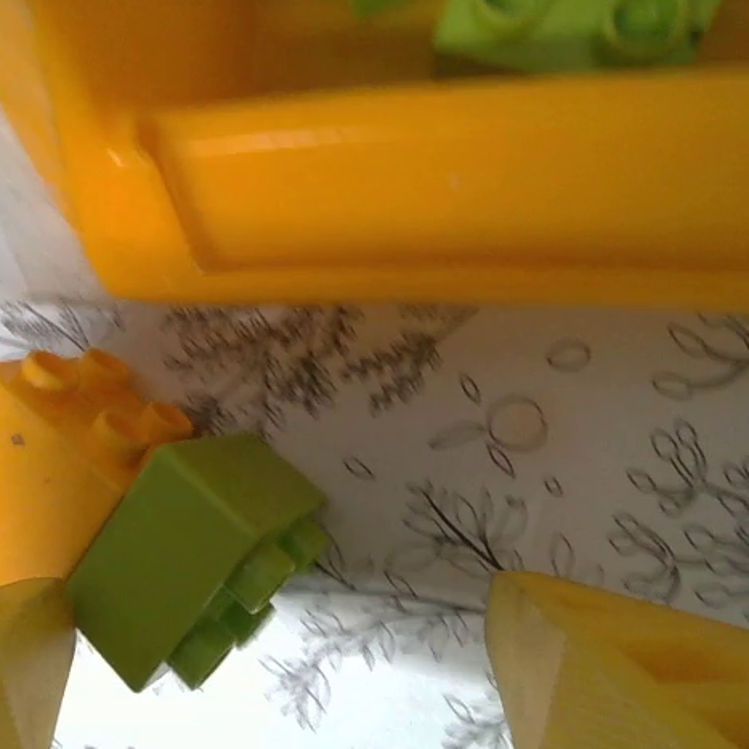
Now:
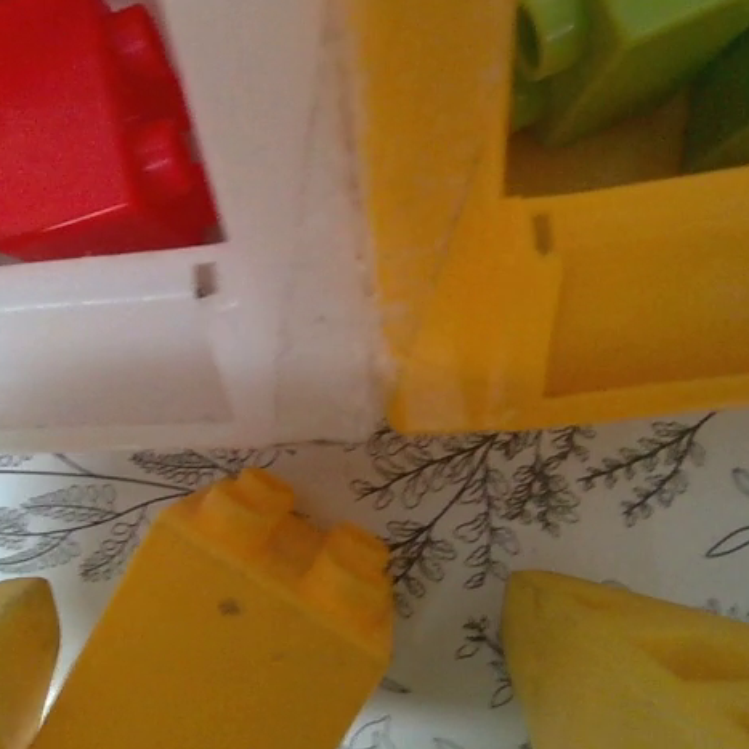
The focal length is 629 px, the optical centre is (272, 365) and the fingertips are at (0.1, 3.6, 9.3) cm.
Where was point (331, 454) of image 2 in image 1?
[148, 332]
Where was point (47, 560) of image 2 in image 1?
out of view
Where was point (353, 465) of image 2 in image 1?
[165, 343]
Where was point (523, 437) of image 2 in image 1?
[300, 333]
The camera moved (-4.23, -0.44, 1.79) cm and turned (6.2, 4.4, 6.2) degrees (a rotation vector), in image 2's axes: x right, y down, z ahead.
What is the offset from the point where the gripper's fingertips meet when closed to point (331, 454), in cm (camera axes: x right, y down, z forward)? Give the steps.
Match in image 1: (148, 332)
Lens distortion: small
Without the rotation = (148, 332) rotated by (-6.2, -4.4, -6.2) degrees = (98, 417)
Shift in x = 98 - 331 = -233 px
Pixels from centre = 98 - 272 = -174 px
Depth = (focal length · move right - pixels from centre · move ahead) / shift = (629 · (-4.23) - (-174) · 1.79) / (-233) = (-2660.67 - (-311.46)) / (-233) = -2349.21 / (-233) = 10.1 cm
Right of the camera = (x - centre x) · depth / focal length = (331 - 272) · 10.1 / 629 = 0.9 cm
Down from the camera = (y - centre y) · depth / focal length = (454 - 365) · 10.1 / 629 = 1.4 cm
From the fingertips = (right, down, depth) - fingertips = (0.9, 1.4, 10.1) - (0.1, 3.6, 9.3) = (0.8, -2.2, 0.8) cm
Would the fingertips close on that exact spot? no
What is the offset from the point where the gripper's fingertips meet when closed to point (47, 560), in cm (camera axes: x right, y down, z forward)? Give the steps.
Match in image 1: out of view, so can't triangulate
Depth ≈ 11.1 cm
Right of the camera = (x - centre x) · depth / focal length = (47 - 272) · 11.1 / 629 = -4.0 cm
Down from the camera = (y - centre y) · depth / focal length = (560 - 365) · 11.1 / 629 = 3.4 cm
From the fingertips = (right, down, depth) - fingertips = (-4.0, 3.4, 11.1) - (0.1, 3.6, 9.3) = (-4.1, -0.2, 1.8) cm
Would the fingertips close on that exact spot? no
